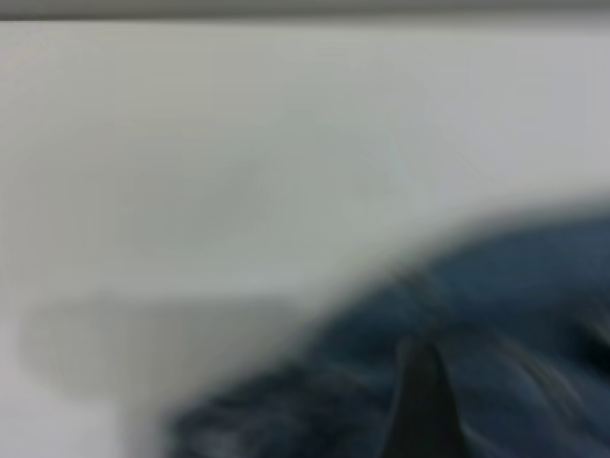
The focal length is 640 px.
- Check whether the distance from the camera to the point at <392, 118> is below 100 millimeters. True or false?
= false
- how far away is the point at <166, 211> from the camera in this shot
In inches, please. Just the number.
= 8.8
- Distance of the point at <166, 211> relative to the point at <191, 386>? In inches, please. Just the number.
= 2.4
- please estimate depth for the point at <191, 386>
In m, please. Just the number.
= 0.203
